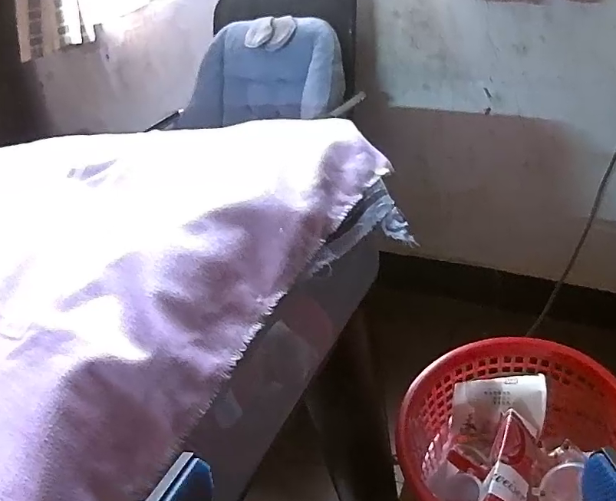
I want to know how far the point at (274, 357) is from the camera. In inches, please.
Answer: That's 9.9 inches.
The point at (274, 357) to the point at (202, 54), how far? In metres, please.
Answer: Estimated: 1.217 metres.
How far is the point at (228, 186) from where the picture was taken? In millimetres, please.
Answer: Maybe 276 millimetres.
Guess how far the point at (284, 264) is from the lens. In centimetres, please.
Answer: Roughly 24.2 centimetres from the viewpoint.
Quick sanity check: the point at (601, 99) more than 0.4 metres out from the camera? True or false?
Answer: True.
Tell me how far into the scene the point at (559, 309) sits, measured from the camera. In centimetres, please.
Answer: Somewhere near 113.1 centimetres.
